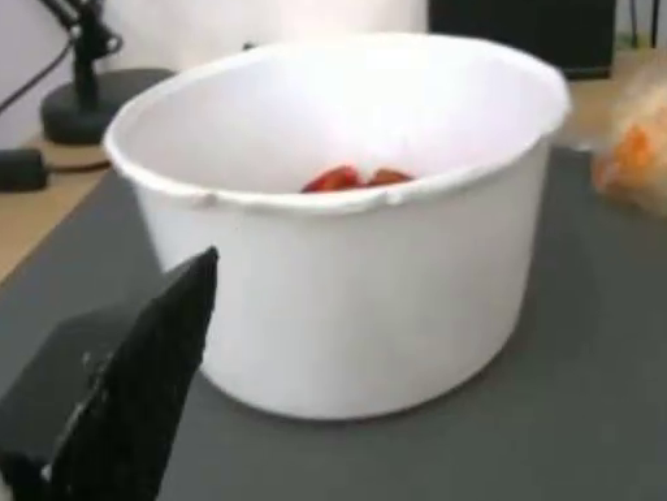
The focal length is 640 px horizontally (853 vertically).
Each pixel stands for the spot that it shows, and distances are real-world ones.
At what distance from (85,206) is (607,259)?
0.39 metres

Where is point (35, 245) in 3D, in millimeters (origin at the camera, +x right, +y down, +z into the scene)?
(-209, -2, 472)

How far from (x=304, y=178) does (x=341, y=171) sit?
0.03 meters

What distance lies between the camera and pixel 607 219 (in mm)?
400

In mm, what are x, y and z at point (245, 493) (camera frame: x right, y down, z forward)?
(-36, 75, 263)

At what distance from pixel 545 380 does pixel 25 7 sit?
0.77 metres

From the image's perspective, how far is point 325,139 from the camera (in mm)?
424

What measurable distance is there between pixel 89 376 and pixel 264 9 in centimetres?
77.1

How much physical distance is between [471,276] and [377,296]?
4.3cm

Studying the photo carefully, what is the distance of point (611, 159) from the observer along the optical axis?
1.354 ft

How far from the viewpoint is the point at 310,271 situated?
0.24 metres

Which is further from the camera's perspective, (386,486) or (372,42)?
(372,42)

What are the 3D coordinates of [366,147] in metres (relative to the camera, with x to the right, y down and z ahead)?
(0.023, -0.051, 0.424)

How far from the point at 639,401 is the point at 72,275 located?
0.34m

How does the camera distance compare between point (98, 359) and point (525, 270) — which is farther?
point (525, 270)

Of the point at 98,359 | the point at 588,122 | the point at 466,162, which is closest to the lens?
the point at 98,359

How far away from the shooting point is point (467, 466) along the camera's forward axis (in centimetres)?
25.7

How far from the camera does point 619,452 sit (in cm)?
24.9

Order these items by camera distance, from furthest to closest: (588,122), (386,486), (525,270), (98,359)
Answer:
1. (588,122)
2. (525,270)
3. (386,486)
4. (98,359)

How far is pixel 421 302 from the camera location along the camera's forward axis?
256 mm

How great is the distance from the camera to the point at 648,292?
0.33 metres

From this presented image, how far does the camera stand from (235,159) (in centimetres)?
39.7
